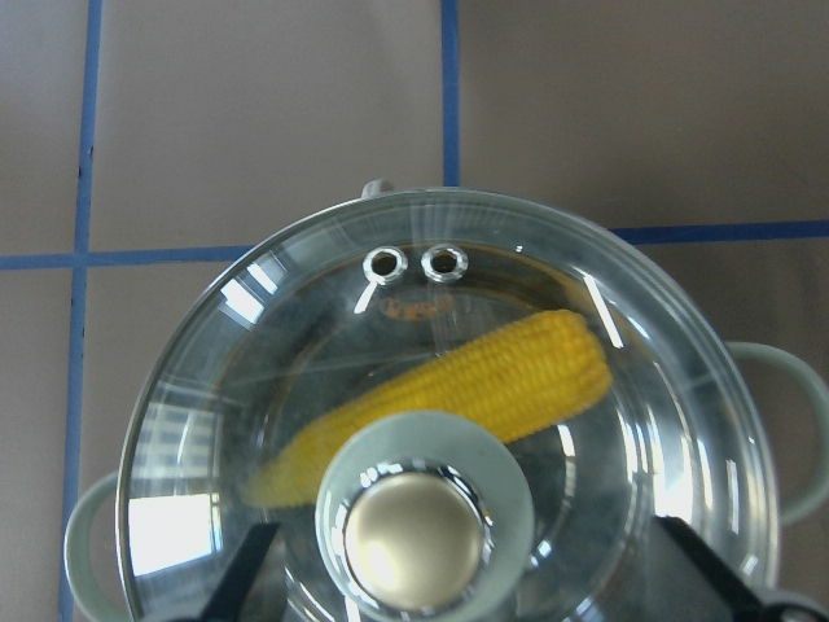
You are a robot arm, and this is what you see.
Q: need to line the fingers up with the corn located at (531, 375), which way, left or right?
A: Right
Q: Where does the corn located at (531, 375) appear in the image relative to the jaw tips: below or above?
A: Above
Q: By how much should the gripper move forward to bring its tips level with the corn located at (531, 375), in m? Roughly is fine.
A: 0.10 m
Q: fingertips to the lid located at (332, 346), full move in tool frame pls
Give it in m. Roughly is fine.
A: Left: 0.05 m, up: 0.03 m, forward: 0.14 m
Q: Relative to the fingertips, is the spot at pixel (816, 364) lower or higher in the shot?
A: Higher
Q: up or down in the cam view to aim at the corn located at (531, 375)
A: Up
